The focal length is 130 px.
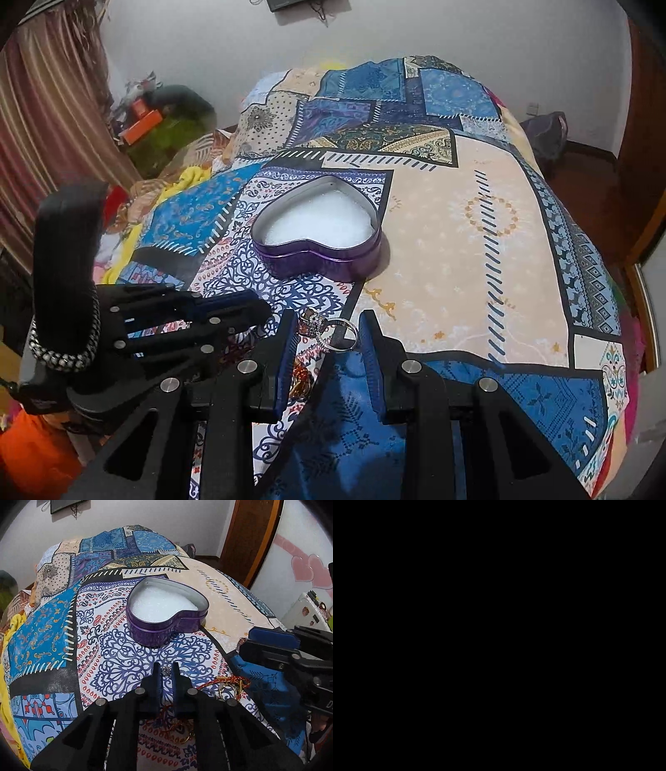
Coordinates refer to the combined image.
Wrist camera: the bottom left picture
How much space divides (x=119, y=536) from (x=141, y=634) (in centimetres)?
68.9

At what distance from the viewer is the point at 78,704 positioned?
0.093 m

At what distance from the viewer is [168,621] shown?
0.395ft

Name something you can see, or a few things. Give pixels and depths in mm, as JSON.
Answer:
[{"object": "bedspread", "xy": [117, 658], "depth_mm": 126}]

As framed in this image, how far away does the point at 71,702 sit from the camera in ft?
0.294

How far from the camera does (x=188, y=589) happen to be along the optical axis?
169 mm

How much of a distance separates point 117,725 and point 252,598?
1.097 feet

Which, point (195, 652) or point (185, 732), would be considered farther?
point (195, 652)

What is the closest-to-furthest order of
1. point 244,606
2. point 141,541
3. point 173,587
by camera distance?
point 173,587 < point 244,606 < point 141,541

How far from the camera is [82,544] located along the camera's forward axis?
0.432m

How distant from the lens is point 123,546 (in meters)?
0.508

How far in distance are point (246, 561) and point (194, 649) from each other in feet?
6.149

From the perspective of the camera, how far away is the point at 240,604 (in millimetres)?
221

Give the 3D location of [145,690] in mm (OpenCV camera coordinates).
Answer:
(-14, 37, 78)

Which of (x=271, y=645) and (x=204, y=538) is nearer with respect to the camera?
(x=271, y=645)

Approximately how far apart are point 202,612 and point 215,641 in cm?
3.9

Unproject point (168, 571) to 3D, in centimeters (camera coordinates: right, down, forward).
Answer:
(0.3, -13.3, 24.7)

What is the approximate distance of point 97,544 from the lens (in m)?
0.468
